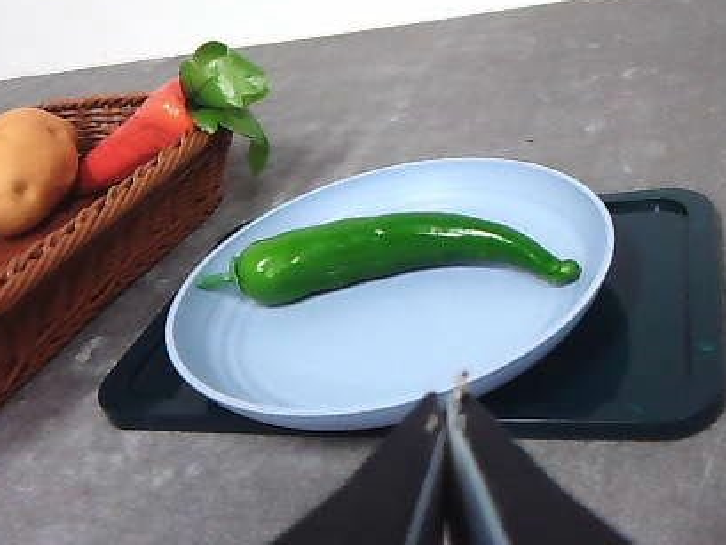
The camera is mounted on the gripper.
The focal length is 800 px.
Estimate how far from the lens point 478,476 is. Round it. 10 cm
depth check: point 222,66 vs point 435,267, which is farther Point 222,66
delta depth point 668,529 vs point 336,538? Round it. 16 cm
